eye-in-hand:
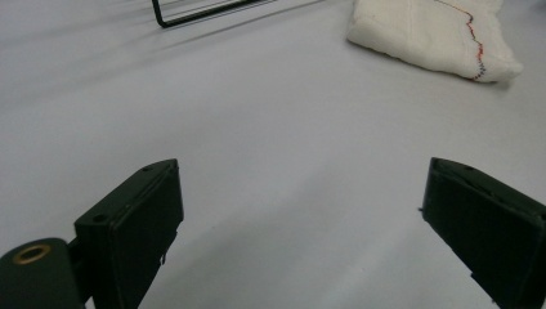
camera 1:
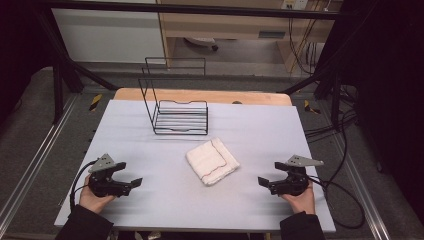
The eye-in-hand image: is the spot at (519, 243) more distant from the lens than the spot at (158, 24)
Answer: Nope
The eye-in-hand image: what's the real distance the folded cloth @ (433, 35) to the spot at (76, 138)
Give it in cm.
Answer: 27.0 cm
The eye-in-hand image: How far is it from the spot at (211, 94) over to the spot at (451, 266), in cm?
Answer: 16.6 cm
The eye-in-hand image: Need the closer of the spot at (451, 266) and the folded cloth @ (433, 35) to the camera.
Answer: The spot at (451, 266)
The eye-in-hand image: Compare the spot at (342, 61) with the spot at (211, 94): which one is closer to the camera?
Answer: The spot at (211, 94)
